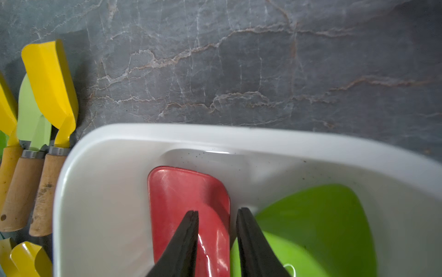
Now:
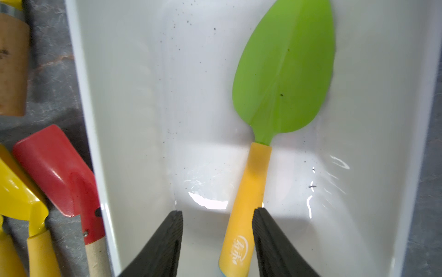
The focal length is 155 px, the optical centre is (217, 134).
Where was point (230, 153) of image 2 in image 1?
out of view
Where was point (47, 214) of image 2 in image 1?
out of view
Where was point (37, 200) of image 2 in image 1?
out of view
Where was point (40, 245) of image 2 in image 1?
out of view
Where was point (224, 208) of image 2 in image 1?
out of view
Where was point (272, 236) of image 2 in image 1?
on the gripper
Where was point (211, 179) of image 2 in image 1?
out of view
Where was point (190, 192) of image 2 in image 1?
out of view
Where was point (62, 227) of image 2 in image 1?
out of view
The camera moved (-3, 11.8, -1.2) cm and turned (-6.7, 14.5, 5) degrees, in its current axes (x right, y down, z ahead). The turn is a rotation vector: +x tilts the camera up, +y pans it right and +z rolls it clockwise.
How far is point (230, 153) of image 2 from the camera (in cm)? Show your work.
Match in image 1: out of view, so can't triangulate
Estimated depth ≈ 14.4 cm
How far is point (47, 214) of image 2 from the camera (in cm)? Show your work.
Match in image 1: out of view, so can't triangulate
Estimated depth ≈ 17.8 cm
